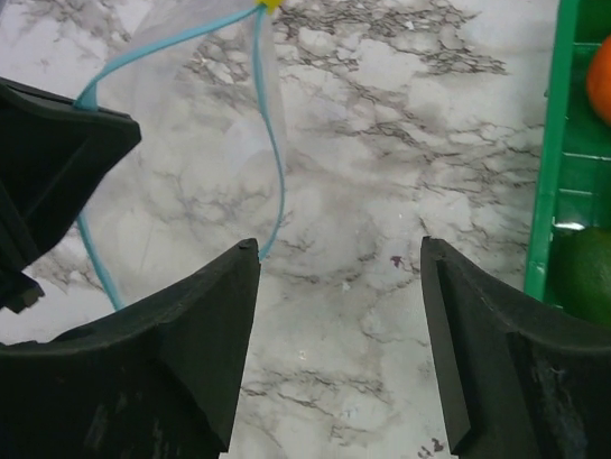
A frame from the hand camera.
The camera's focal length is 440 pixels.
To center the gripper on the zip-top bag located at (221, 66), go left or right? left
How far into the scene is the zip-top bag located at (221, 66), counting from the camera? 41.1 cm
